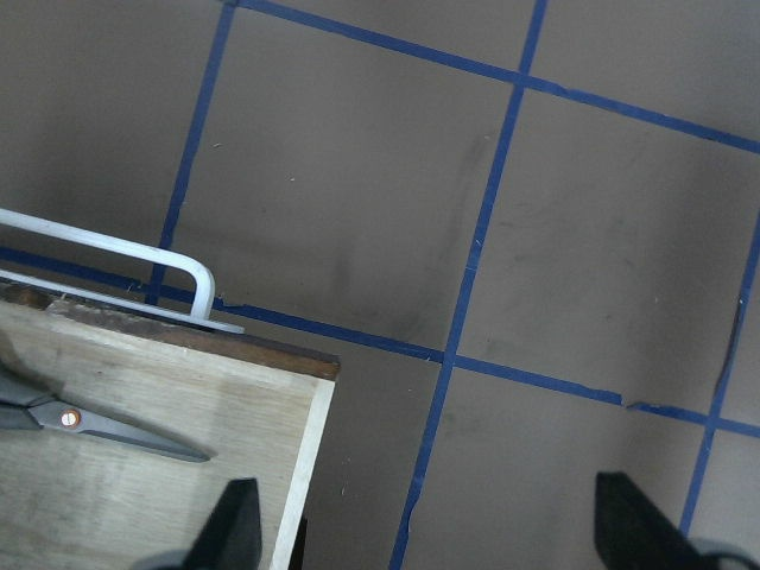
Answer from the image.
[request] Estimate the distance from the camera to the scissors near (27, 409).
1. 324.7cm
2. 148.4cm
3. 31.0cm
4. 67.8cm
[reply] 3
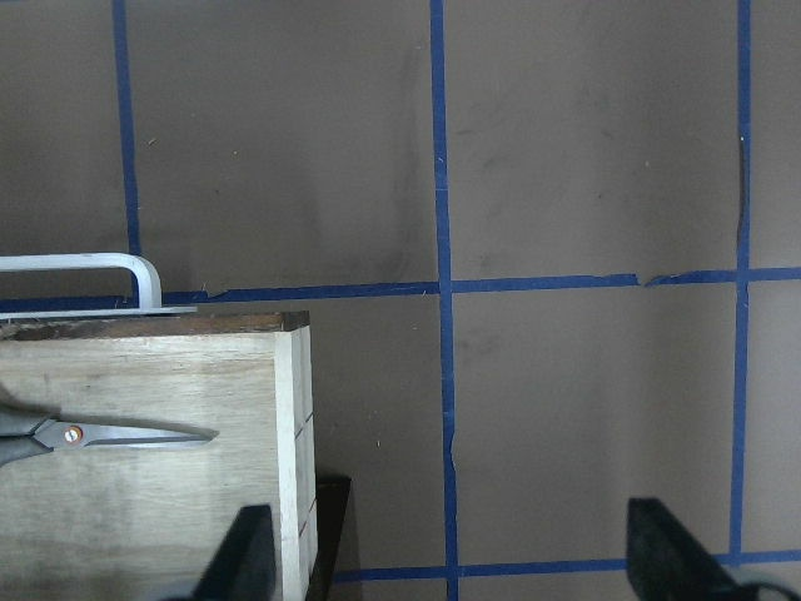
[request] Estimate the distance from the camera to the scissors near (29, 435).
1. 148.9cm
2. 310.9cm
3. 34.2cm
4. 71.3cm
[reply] 3
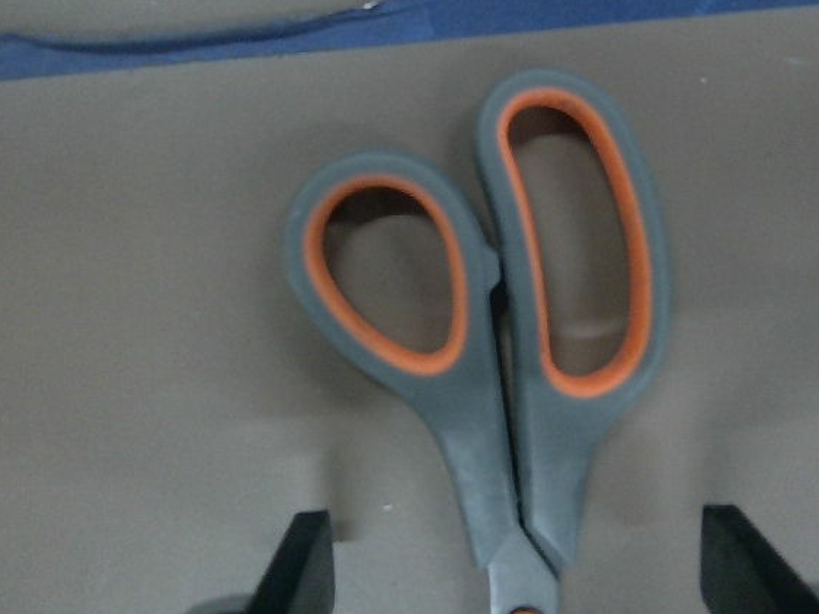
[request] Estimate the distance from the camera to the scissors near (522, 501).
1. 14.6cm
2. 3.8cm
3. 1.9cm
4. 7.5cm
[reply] 1
